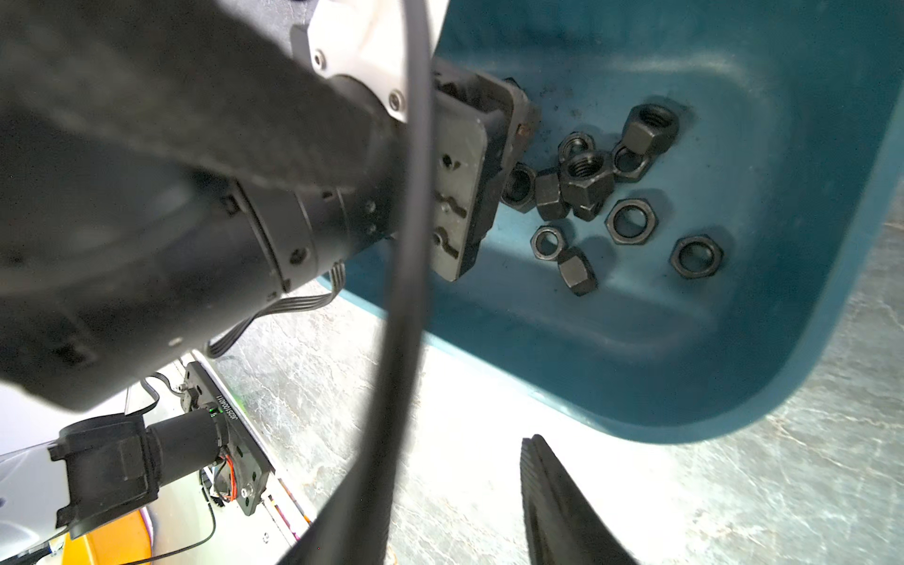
the box at x=636, y=366 distance from fingertips (metres):
0.110
